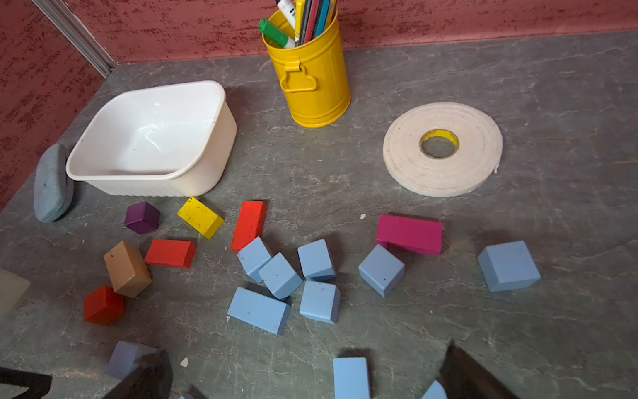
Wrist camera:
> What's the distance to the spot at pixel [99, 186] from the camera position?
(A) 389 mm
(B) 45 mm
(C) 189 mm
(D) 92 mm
A
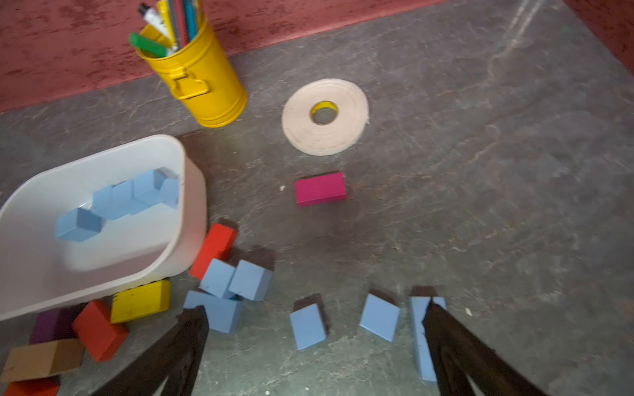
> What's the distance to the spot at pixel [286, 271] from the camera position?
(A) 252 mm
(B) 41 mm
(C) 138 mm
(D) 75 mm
A
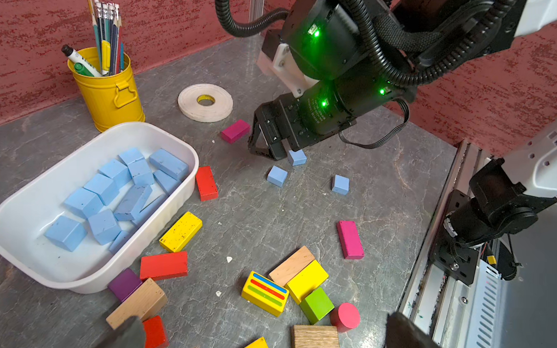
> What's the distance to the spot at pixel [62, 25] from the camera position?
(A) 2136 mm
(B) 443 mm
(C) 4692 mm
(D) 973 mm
B
